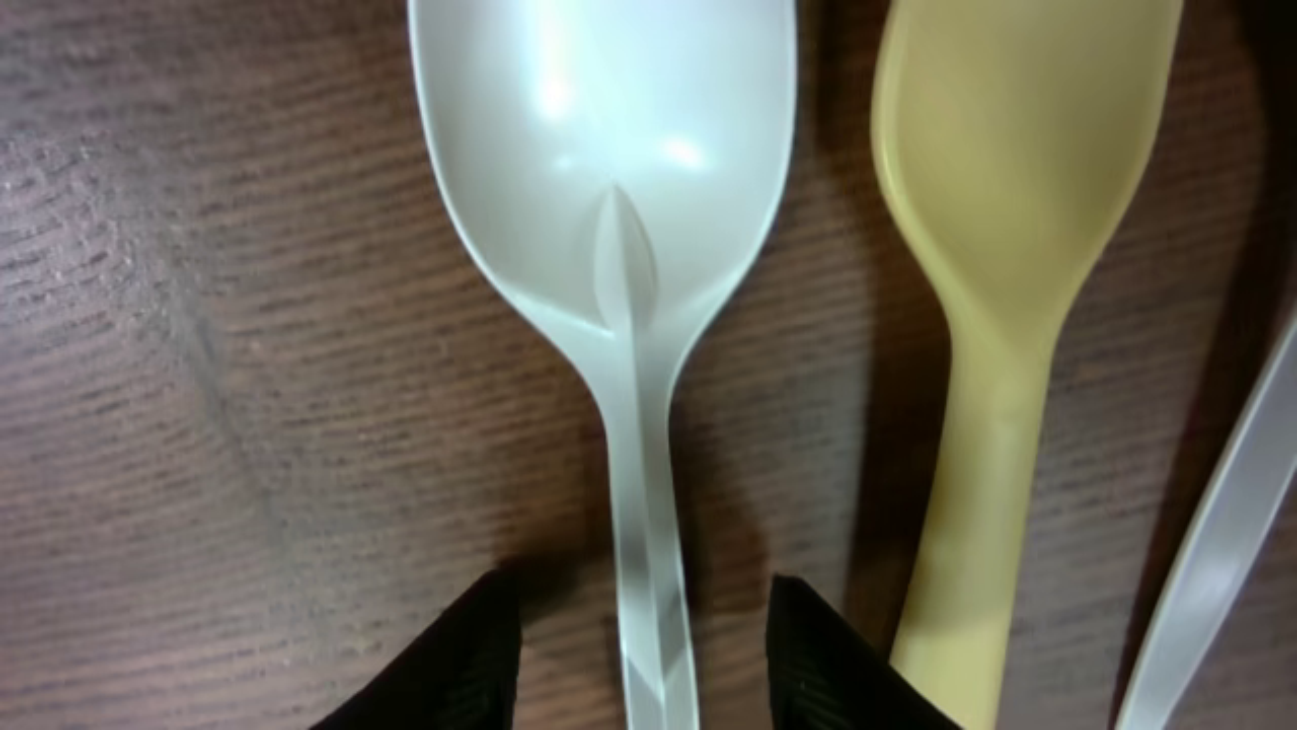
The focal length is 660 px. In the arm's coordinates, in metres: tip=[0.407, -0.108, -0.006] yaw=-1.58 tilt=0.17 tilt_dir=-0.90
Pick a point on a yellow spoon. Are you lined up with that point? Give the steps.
Yellow spoon: at (1020, 84)
Spot straight below the gripper: (640, 600)
Offset right in the picture: about 0.040 m
Offset up in the picture: about 0.069 m
Picture right, in the arm's axes = (cos(yaw), sin(yaw)) = (cos(-1.58), sin(-1.58)) = (-0.009, -1.000)
Picture up, in the arm's axes = (-sin(yaw), cos(yaw)) = (1.000, -0.009)
Move = offset right * picture right + offset up * picture up = 0.040 * (-0.009, -1.000) + 0.069 * (1.000, -0.009) = (0.069, -0.041) m
Goal = tip + move = (0.407, -0.108) + (0.069, -0.041) = (0.476, -0.149) m
Length of the move = sqrt(0.069^2 + (-0.041)^2) = 0.080 m
Lined up (within 0.02 m)? 0.080 >= 0.02, so no
